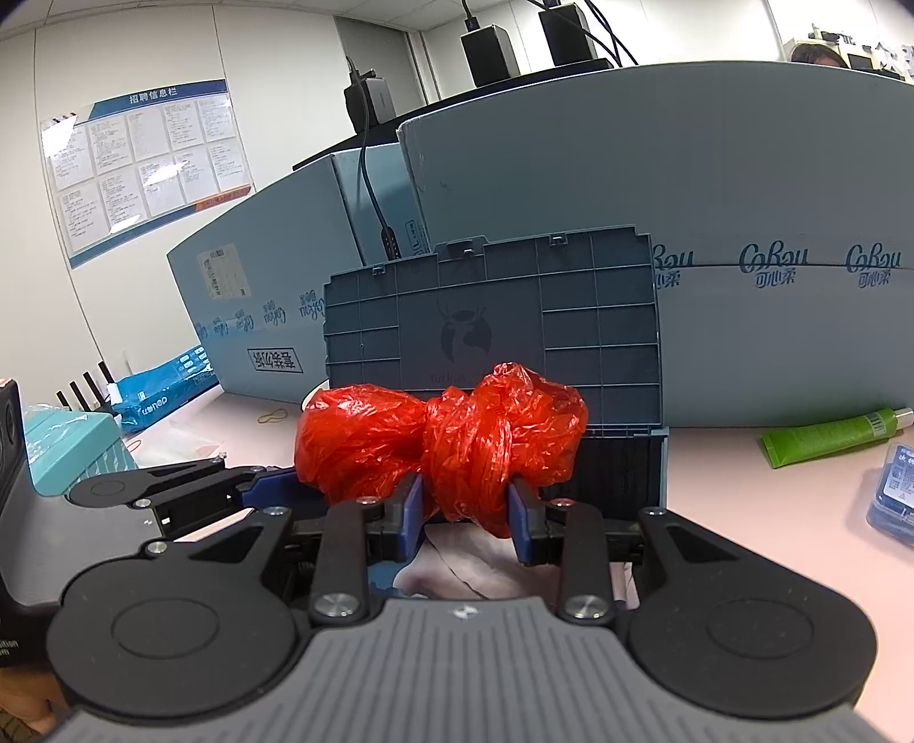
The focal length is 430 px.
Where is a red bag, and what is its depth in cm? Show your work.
Pixel: (363, 437)
Opposite edges: (305, 411), (573, 463)
Size in the image = sqrt((573 - 305)^2 + (463 - 411)^2) = 273 px
Actual size ≈ 10.6 cm
Distance = focal length * actual size / size in the image = 430 * 10.6 / 273 = 16.7 cm
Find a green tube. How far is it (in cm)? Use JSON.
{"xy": [807, 442], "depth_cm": 24.5}
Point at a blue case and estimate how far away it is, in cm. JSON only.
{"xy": [566, 305], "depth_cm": 21.0}
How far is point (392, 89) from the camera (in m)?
3.158
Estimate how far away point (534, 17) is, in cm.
286.1
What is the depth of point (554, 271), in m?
0.211
